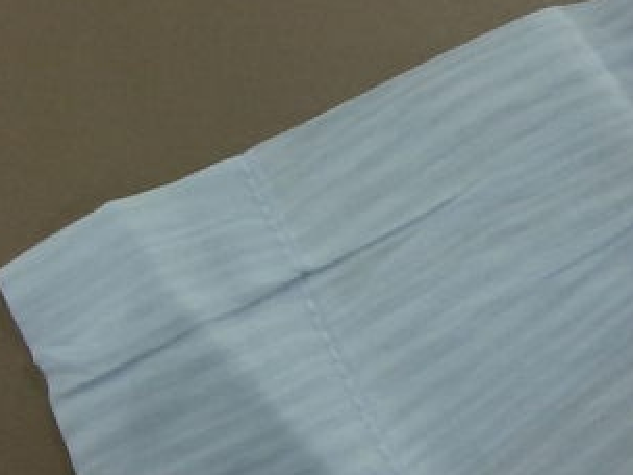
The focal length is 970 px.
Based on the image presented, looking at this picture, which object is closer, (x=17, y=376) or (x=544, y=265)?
(x=17, y=376)

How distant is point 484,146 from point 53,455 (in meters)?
0.099

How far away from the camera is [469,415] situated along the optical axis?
0.580 ft

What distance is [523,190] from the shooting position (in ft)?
0.634

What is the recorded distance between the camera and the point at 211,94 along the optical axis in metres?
0.190

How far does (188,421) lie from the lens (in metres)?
0.167

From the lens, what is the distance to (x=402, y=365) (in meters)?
0.177

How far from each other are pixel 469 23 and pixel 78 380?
0.359ft

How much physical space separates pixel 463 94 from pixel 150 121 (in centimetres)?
6.4

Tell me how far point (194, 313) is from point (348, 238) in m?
0.032

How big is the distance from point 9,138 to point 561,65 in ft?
0.371

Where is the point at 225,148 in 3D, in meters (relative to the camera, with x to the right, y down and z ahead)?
(-0.018, -0.017, 0.187)

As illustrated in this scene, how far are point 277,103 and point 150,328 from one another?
5.2cm

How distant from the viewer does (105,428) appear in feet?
0.540

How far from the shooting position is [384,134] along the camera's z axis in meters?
0.192

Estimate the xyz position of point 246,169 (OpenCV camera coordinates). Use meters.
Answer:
(-0.013, -0.013, 0.183)

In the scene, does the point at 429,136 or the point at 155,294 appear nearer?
the point at 155,294

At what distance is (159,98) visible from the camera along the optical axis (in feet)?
0.615

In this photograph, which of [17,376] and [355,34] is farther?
[355,34]

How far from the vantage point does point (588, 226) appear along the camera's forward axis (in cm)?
19.3

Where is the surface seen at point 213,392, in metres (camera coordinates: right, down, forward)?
(-0.018, 0.027, 0.169)
